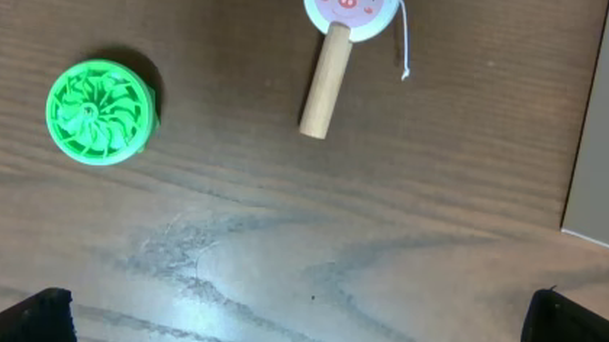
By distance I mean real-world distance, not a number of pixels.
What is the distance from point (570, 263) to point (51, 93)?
0.299 metres

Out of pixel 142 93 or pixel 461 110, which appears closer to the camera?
pixel 142 93

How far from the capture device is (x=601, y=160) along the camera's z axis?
253 mm

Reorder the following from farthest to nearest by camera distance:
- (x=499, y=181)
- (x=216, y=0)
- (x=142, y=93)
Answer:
(x=499, y=181)
(x=216, y=0)
(x=142, y=93)

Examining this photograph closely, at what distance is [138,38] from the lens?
0.810ft

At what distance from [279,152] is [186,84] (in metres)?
0.062

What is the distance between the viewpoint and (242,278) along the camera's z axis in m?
0.265

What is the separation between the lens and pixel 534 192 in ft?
0.901

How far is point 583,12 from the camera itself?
26.7 centimetres

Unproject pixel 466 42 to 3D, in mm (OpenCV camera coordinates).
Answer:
(90, -72, 263)

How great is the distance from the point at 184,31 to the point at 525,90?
0.635 ft

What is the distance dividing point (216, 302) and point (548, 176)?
0.203 m

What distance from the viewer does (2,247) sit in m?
0.251

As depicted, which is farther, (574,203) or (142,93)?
(574,203)

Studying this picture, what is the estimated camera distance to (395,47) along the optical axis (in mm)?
259

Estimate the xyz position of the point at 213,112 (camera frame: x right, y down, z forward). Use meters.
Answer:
(-0.049, -0.032, 0.254)

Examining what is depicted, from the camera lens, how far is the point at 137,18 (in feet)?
0.806

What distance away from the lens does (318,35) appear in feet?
0.837

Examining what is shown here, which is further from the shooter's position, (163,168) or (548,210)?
(548,210)

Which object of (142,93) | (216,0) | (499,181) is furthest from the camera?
(499,181)

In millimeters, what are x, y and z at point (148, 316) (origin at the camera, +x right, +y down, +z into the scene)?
(-87, 81, 262)

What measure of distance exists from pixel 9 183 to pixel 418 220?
225 mm

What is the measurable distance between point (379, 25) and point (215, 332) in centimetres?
18.8
